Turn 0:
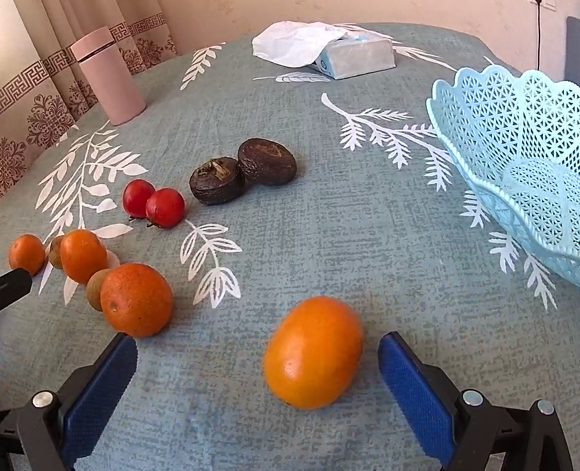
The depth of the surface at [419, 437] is 69 millimeters.
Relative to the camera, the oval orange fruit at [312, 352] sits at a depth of 92 millimeters.
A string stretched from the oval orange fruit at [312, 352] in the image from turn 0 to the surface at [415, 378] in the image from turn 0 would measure 35 millimeters.
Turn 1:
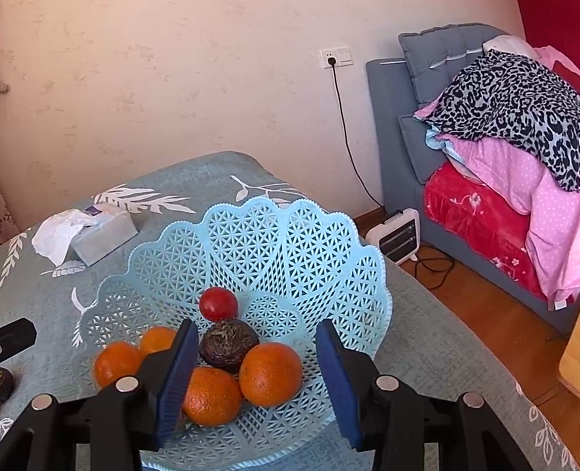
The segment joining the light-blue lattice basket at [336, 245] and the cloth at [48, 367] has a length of 290 millimeters.
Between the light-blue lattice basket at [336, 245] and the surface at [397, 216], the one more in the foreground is the light-blue lattice basket at [336, 245].
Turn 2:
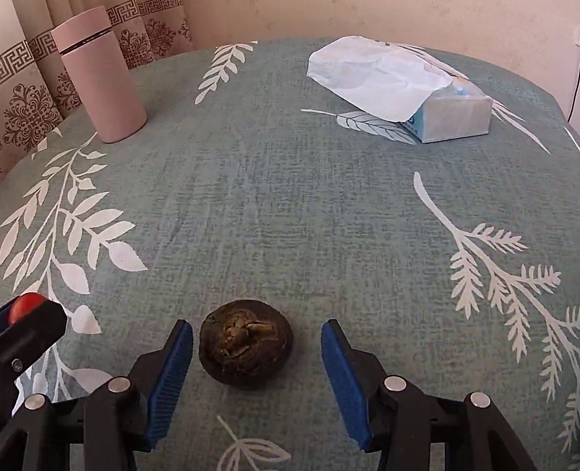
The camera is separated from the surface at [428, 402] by 67 millimeters.
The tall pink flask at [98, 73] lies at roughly 230 millimeters from the camera.
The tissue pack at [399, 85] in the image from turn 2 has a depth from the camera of 204 millimeters.
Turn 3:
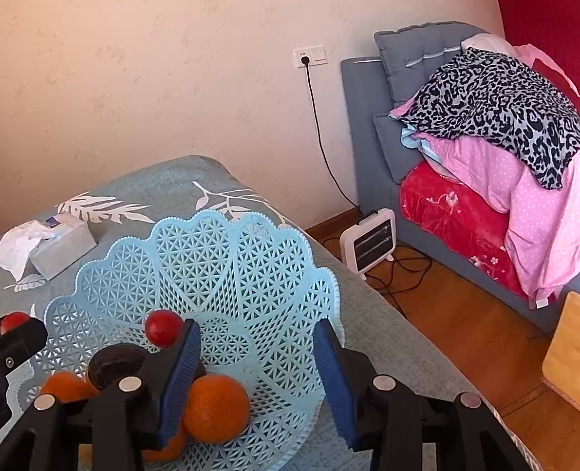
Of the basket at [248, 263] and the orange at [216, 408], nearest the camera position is the orange.
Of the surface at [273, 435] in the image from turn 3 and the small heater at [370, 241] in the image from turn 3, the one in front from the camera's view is the surface at [273, 435] in the image from turn 3.
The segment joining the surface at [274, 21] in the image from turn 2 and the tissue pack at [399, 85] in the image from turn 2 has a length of 820 millimeters.
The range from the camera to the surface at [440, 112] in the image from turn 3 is 1092 millimeters.
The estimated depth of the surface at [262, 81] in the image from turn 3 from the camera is 1132 millimeters.
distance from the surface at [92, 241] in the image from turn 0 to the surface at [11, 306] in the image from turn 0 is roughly 122 millimeters
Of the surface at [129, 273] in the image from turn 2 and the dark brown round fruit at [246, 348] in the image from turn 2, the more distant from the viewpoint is the surface at [129, 273] in the image from turn 2.
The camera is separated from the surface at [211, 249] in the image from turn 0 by 175 millimeters.
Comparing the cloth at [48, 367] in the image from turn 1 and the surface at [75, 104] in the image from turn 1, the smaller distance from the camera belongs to the cloth at [48, 367] in the image from turn 1.
